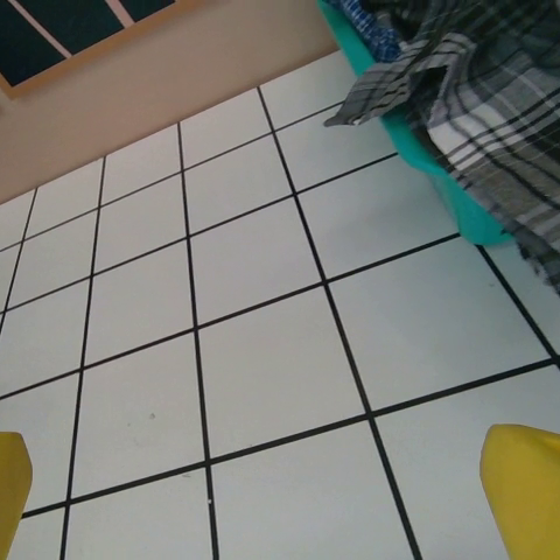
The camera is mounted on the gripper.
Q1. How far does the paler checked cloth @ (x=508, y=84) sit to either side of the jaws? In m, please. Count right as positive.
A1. 0.108

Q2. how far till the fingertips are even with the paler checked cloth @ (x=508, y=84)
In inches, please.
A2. 5.5

